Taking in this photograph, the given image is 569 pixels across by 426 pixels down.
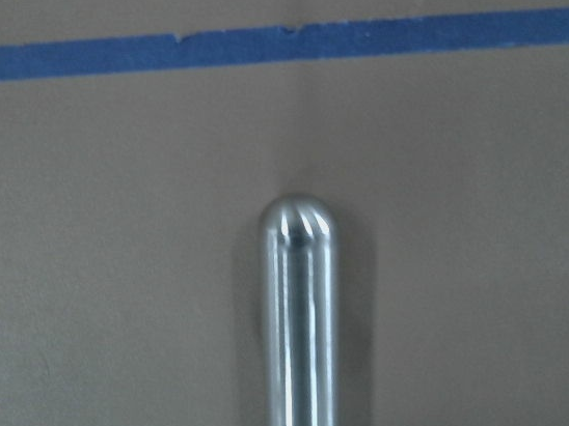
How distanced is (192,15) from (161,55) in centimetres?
1.4

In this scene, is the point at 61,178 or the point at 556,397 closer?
the point at 61,178

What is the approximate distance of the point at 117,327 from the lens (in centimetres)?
16.1

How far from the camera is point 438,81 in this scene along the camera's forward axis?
14.0 cm

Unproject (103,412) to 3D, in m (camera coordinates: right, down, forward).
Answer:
(-0.064, 0.070, 0.170)

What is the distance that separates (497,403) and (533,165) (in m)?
0.085

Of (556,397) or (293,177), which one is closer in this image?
(293,177)

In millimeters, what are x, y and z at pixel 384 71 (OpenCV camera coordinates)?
(29, -41, 139)

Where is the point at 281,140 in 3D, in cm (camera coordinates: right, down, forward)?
(-0.1, -2.2, 14.5)

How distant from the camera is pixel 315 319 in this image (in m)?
0.144

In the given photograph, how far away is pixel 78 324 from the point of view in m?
0.160

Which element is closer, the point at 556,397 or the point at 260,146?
the point at 260,146

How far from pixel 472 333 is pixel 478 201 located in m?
0.046

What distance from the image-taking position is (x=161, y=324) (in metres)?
0.161

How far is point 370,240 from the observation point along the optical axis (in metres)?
0.154

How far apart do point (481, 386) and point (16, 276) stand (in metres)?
0.161

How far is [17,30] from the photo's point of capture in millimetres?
135

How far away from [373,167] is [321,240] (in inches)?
1.11

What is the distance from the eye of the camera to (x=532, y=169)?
0.149 m

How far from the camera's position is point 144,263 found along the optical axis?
0.156m
